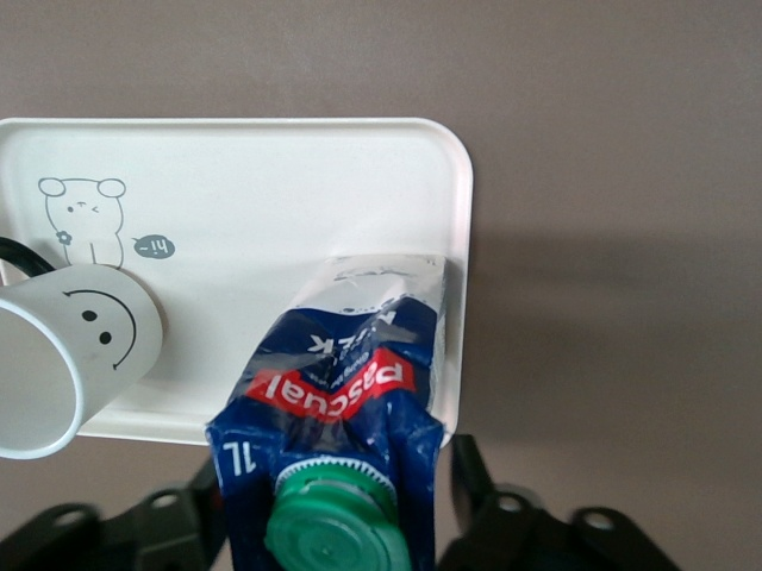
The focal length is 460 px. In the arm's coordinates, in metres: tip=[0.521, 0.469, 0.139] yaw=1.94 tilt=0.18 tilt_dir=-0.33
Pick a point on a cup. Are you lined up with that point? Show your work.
Cup: at (80, 326)
Spot straight below the gripper: (389, 324)
Error right in the image ≈ -0.161 m
Error up in the image ≈ 0.018 m
Image right, in the arm's axes = (cos(yaw), sin(yaw)) = (cos(1.94), sin(1.94)) = (-0.361, 0.933)
Image up, in the arm's axes = (-sin(yaw), cos(yaw)) = (-0.933, -0.361)
Move = error right × image right + error up × image up = -0.161 × (-0.361, 0.933) + 0.018 × (-0.933, -0.361) = (0.041, -0.157) m
Goal = tip + move = (0.521, 0.469) + (0.041, -0.157) = (0.562, 0.312) m
Distance to move = √(0.041² + (-0.157)²) = 0.162 m
Lined up (within 0.02 m)? 0.162 ≥ 0.02, so no
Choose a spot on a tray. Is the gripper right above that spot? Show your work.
Tray: at (223, 211)
Spot straight below the gripper: (389, 324)
Error right in the image ≈ -0.104 m
Error up in the image ≈ 0.074 m
Image right, in the arm's axes = (cos(yaw), sin(yaw)) = (cos(1.94), sin(1.94)) = (-0.361, 0.933)
Image up, in the arm's axes = (-sin(yaw), cos(yaw)) = (-0.933, -0.361)
Move = error right × image right + error up × image up = -0.104 × (-0.361, 0.933) + 0.074 × (-0.933, -0.361) = (-0.031, -0.124) m
Goal = tip + move = (0.521, 0.469) + (-0.031, -0.124) = (0.490, 0.345) m
Distance to move = √((-0.031)² + (-0.124)²) = 0.128 m
Lined up (within 0.02 m)? 0.128 ≥ 0.02, so no
